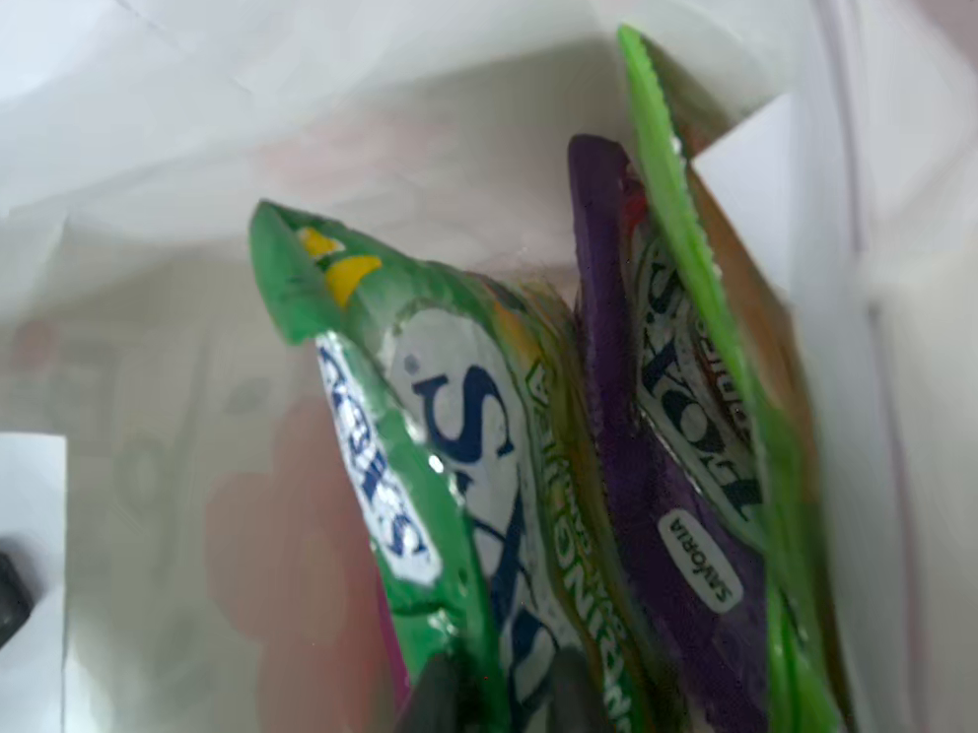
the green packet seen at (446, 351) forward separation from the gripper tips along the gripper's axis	0.024 metres
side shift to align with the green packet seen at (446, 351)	0.007 metres to the left
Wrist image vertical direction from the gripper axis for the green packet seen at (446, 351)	up
